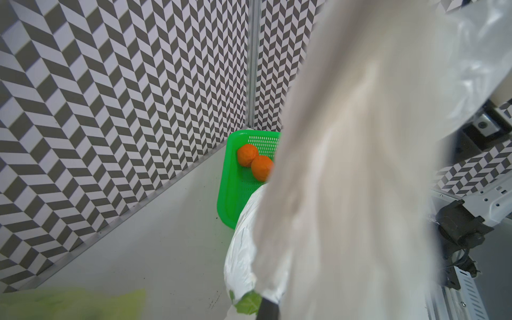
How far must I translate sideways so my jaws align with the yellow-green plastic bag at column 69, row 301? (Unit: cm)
To be in line with the yellow-green plastic bag at column 69, row 301, the fingertips should slide 34.4 cm left.
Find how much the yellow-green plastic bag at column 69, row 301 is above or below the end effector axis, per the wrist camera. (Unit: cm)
The up/down move of the end effector in its own frame that lines it up with the yellow-green plastic bag at column 69, row 301 is 23.1 cm down.
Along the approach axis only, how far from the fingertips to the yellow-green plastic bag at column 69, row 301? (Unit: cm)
The forward offset of the yellow-green plastic bag at column 69, row 301 from the gripper's fingertips along the gripper's axis is 11.6 cm.
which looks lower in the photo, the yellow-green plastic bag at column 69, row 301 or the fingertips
The yellow-green plastic bag at column 69, row 301 is lower in the photo.
